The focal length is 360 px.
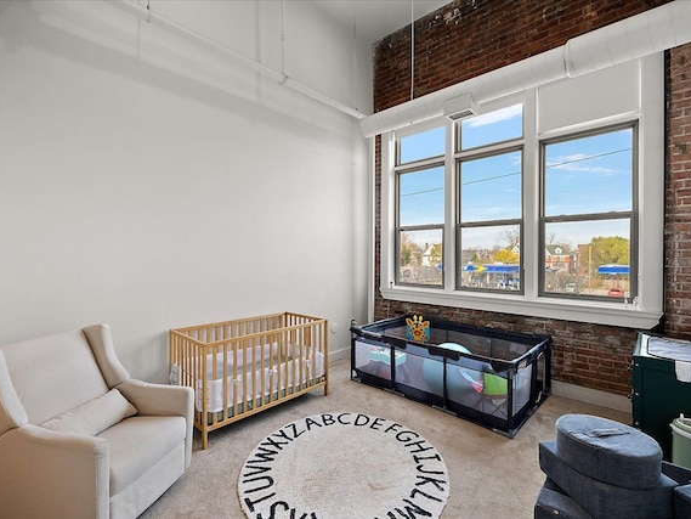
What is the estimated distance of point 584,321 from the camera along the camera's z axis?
3362 mm

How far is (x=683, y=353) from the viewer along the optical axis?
2407 mm

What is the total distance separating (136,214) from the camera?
2940 millimetres

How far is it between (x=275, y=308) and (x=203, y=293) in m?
0.86

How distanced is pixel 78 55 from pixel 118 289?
69.9 inches

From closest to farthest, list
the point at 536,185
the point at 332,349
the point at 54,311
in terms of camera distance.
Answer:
the point at 54,311, the point at 536,185, the point at 332,349

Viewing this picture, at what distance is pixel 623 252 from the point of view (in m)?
3.31

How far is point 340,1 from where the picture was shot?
4.21 meters

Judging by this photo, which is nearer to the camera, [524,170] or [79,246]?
[79,246]

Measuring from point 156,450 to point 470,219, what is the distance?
3.83 metres

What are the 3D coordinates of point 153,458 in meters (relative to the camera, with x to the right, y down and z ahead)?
(-1.04, 1.08, 1.94)

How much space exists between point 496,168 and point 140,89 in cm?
365

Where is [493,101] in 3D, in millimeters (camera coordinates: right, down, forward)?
(1659, -1768, 3978)

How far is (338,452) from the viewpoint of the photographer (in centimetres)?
253

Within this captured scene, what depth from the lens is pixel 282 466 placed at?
2.38 meters

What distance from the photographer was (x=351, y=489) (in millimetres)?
2154

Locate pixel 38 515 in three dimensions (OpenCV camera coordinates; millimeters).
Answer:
(-1467, 1223, 1699)

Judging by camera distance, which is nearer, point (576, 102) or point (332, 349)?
point (576, 102)

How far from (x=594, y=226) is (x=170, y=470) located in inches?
159

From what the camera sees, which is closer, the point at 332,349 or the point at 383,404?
the point at 383,404

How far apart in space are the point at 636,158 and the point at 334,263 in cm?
329

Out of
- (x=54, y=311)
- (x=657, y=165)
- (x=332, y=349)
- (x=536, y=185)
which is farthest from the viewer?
(x=332, y=349)

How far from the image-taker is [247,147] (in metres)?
3.69
